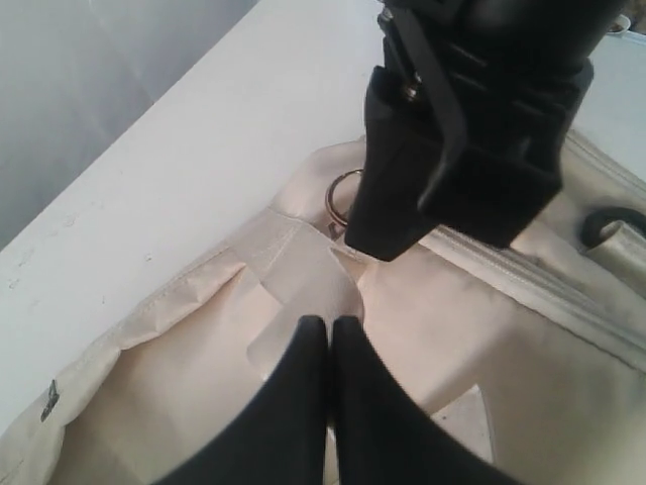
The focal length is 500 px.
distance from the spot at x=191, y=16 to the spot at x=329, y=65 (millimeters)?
Straight line: 198mm.
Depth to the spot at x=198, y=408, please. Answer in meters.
0.342m from the camera.
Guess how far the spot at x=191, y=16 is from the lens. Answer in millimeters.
About 635mm.
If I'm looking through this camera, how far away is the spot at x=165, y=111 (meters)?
Estimated at 0.586m.
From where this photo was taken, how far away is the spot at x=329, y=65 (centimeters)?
58.1cm, roughly.
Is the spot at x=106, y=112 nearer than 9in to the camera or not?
no
